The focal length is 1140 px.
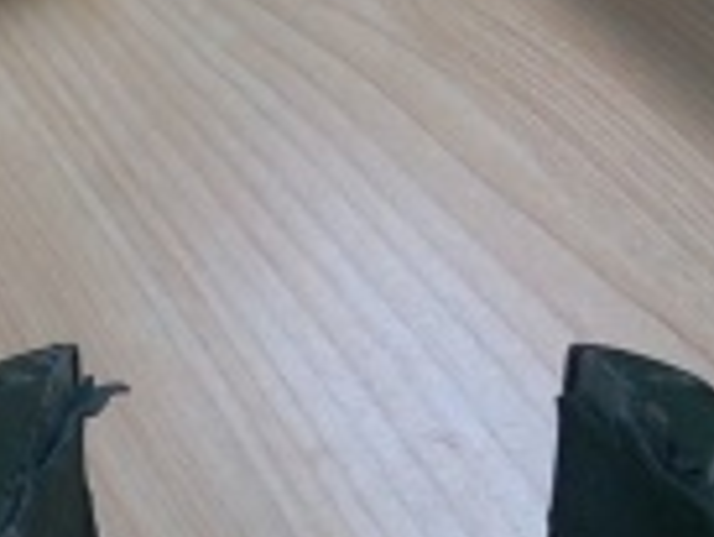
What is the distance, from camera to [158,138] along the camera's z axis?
243 millimetres

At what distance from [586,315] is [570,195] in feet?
0.090

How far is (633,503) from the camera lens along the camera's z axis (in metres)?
0.088

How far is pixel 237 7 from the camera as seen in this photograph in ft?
0.862

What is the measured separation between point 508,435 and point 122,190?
95 millimetres

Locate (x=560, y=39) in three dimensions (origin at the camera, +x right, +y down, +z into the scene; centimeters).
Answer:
(4.1, -4.7, 24.9)

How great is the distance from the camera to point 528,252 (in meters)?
0.219

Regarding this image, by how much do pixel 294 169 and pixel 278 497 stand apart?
7.2 cm

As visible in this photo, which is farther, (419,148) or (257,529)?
(419,148)

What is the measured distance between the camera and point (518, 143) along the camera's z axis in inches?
9.21

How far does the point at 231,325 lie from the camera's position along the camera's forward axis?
0.215 m

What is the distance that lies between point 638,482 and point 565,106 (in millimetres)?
159

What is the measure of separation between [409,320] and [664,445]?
0.127 m

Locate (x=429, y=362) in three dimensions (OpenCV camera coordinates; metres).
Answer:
(0.013, 0.017, 0.207)

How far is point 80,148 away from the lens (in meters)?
0.243

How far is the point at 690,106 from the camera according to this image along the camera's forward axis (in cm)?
23.5

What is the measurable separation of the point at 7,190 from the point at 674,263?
0.135 meters

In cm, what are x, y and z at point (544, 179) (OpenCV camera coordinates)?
(3.6, -1.7, 22.8)

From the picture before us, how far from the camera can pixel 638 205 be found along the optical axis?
0.731ft
